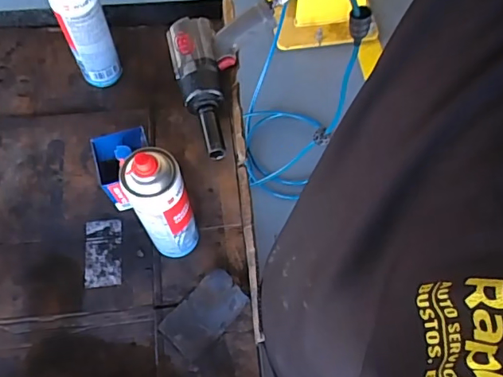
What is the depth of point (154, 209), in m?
0.555
